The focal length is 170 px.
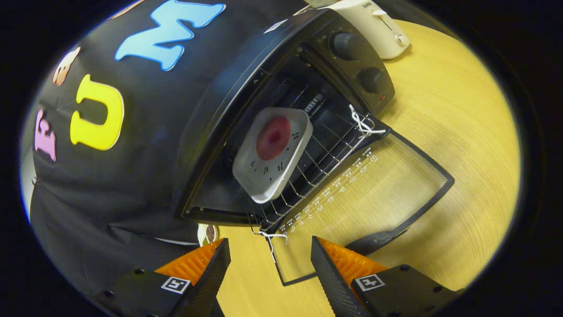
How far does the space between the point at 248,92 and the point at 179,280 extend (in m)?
0.156

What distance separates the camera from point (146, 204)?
50.9 cm

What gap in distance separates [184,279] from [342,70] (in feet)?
0.763

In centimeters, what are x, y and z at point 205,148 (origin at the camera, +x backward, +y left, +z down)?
(-14.2, 6.9, -1.1)

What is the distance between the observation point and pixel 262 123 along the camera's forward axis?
0.331m

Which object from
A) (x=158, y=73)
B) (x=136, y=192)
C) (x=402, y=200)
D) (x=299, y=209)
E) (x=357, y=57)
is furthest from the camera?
(x=136, y=192)

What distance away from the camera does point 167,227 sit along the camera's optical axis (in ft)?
1.797

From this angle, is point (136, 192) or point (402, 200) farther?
point (136, 192)

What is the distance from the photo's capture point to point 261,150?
0.302 meters

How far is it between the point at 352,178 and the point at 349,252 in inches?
5.74

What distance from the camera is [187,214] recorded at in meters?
0.183

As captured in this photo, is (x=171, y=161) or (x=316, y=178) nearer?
(x=316, y=178)

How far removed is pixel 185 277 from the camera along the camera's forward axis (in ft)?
0.195

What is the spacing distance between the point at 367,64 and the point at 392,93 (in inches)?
3.06

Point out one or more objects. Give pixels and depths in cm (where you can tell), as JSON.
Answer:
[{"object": "knobs", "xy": [371, 80], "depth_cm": 15.0}, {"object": "toaster oven", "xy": [226, 110], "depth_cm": 13.0}, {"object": "black cloth wall", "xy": [106, 189]}, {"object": "door", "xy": [380, 189], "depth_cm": 19.1}]

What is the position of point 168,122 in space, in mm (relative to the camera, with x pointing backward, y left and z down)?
(-453, 367, -144)

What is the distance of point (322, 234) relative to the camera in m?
0.221

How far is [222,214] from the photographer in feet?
0.724
